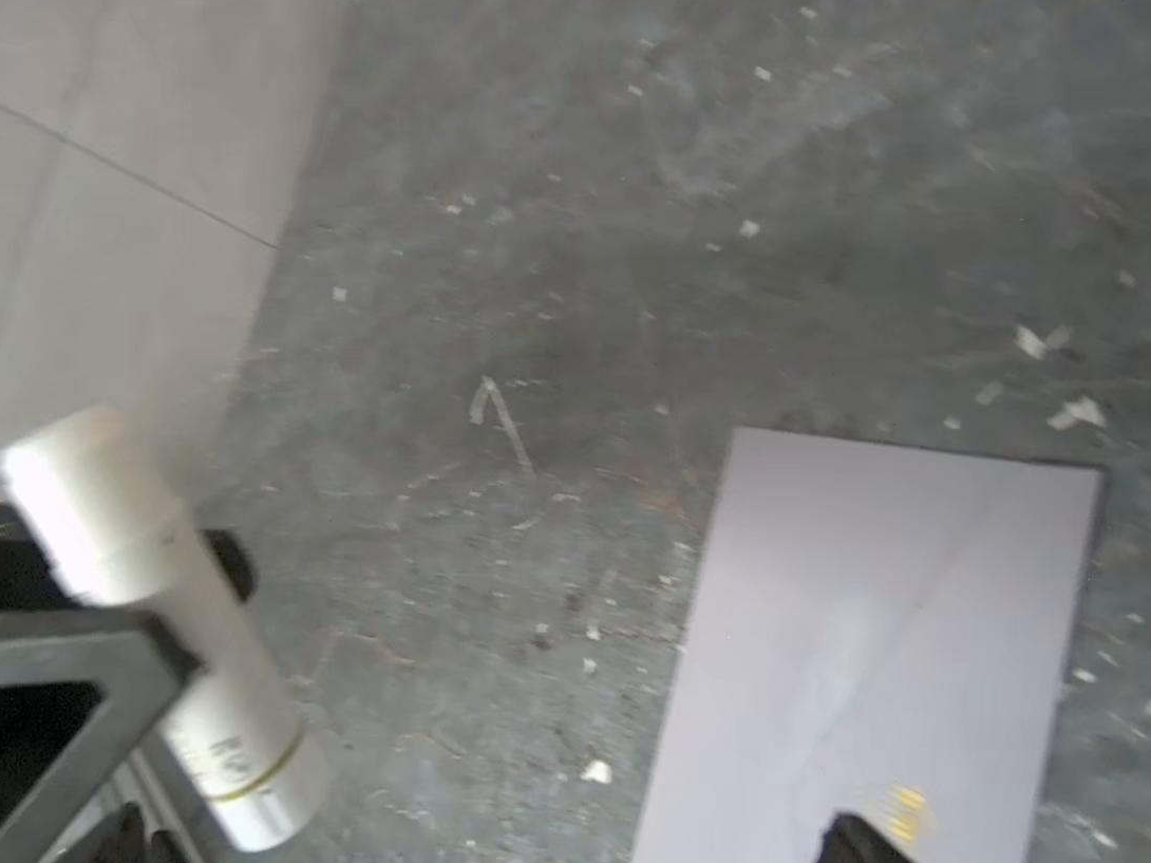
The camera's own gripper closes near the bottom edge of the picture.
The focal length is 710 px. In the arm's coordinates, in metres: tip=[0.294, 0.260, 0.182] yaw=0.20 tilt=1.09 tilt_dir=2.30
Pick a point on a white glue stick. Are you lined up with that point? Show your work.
White glue stick: pixel (223, 667)
Where the gripper would land, going straight down: (889, 796)
Gap right in the image ≈ -0.067 m
Gap up in the image ≈ 0.027 m
Image right, in the arm's axes = (cos(yaw), sin(yaw)) = (cos(0.20), sin(0.20)) = (0.980, 0.199)
Image up, in the arm's axes = (-sin(yaw), cos(yaw)) = (-0.199, 0.980)
Move = gap right × image right + gap up × image up = -0.067 × (0.980, 0.199) + 0.027 × (-0.199, 0.980) = (-0.071, 0.013) m
Goal = tip + move = (0.294, 0.260) + (-0.071, 0.013) = (0.223, 0.273) m
Distance to move = √((-0.071)² + 0.013²) = 0.072 m
Lined up (within 0.02 m)? 0.072 ≥ 0.02, so no
